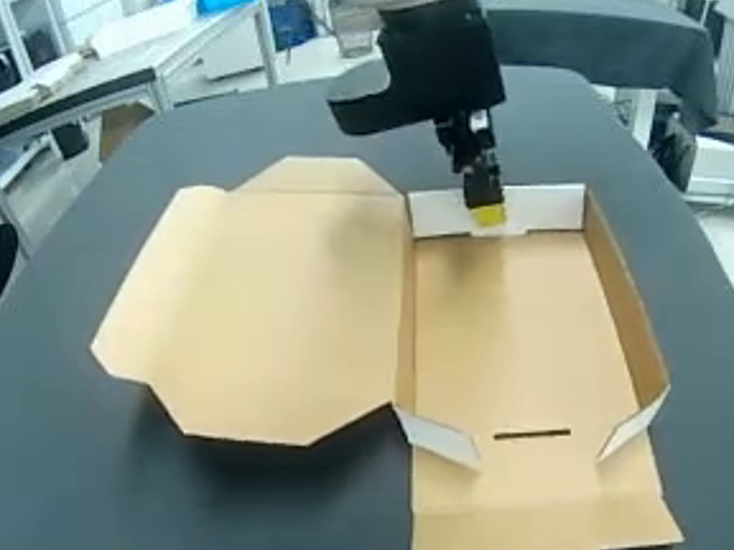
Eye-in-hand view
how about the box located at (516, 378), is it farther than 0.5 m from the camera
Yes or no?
No

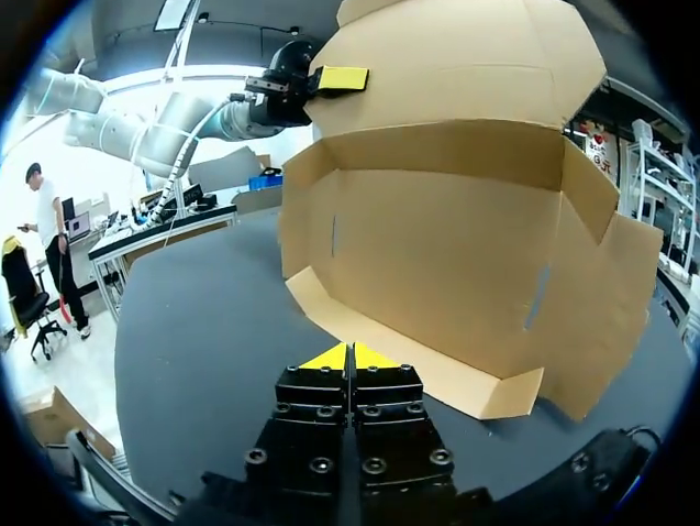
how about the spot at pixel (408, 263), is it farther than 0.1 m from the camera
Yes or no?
Yes

